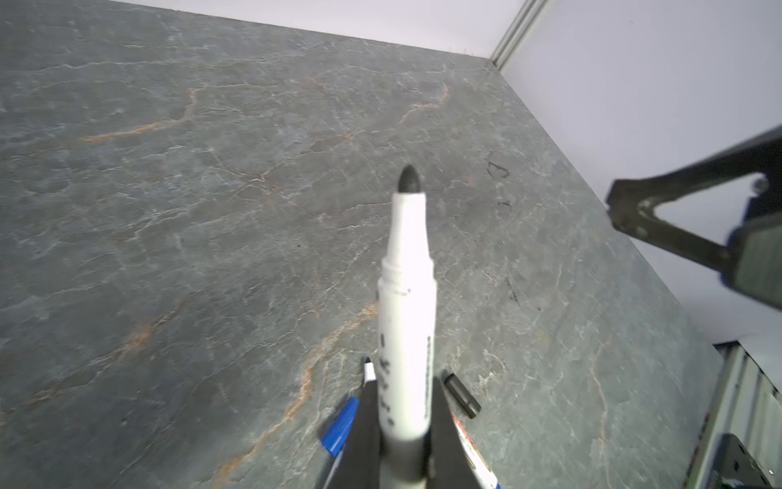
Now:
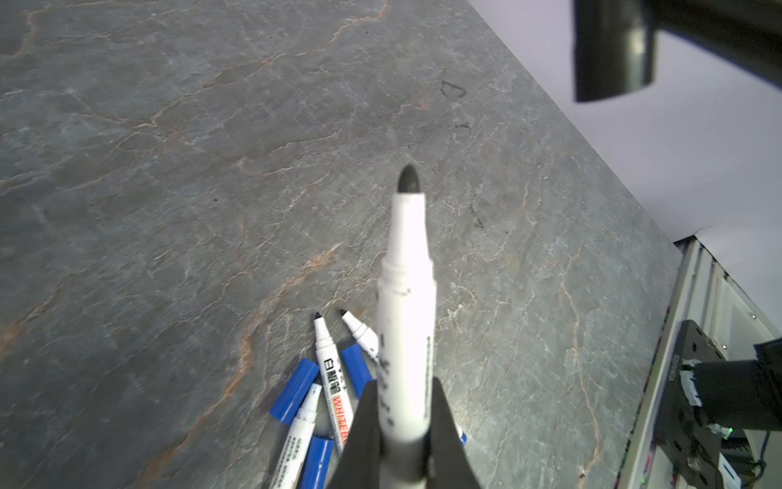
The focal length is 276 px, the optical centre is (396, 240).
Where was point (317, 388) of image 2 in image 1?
hidden
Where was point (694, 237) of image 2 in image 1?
[737, 343]
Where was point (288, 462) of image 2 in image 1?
out of view
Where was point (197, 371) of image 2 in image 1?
[268, 391]
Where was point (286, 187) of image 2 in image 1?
[353, 242]
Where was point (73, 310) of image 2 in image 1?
[189, 322]
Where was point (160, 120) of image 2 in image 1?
[267, 176]
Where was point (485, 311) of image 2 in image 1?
[514, 383]
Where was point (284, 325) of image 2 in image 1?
[339, 364]
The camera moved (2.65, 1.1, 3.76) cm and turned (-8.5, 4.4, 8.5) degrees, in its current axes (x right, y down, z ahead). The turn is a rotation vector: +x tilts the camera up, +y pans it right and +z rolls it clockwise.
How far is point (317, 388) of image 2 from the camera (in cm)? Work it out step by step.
Match in image 1: hidden, so can't triangulate
Depth ≈ 17.6 cm
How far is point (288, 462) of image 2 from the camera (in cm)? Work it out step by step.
Match in image 1: out of view, so can't triangulate
Depth ≈ 15.5 cm
